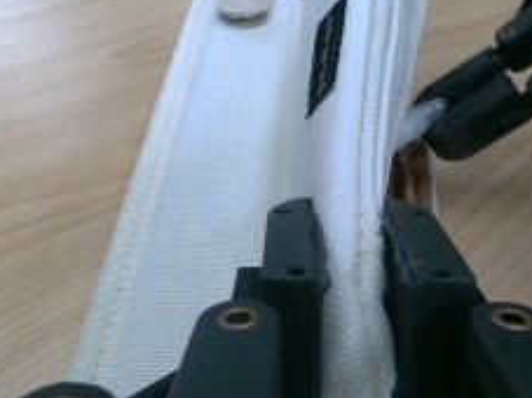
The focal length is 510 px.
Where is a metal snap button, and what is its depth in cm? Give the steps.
Location: (244, 1)
Opposite edges: (219, 1), (273, 1)
Size in the image = 273 - 219 = 54 px
Actual size ≈ 2.6 cm
Distance from the camera = focal length * actual size / size in the image = 510 * 2.6 / 54 = 24.6 cm
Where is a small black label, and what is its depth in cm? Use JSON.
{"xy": [324, 38], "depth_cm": 15.9}
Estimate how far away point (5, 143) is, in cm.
19.9
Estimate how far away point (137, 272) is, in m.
0.175
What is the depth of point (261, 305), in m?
0.080
